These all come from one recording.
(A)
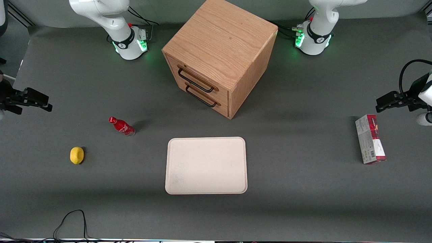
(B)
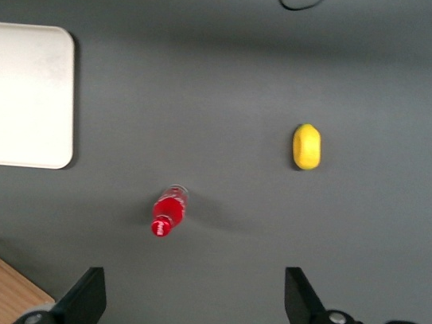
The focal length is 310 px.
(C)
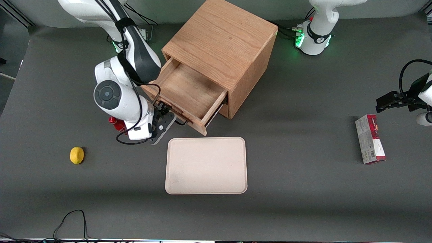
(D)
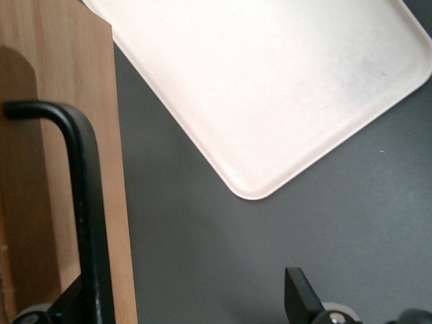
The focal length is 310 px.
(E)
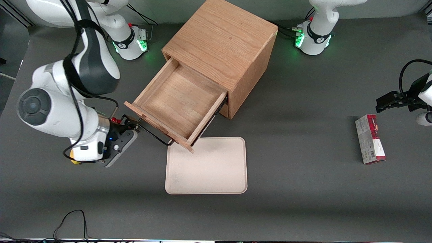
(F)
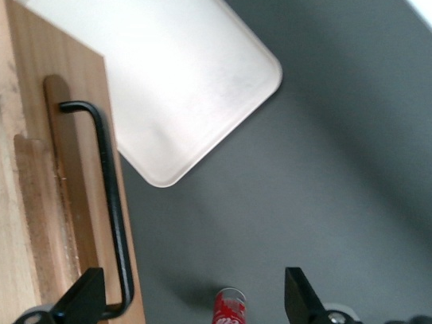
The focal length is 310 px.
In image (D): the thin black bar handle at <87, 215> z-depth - 4.5 inches.
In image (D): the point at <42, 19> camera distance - 6.2 inches.
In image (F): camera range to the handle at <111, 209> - 7.5 inches.
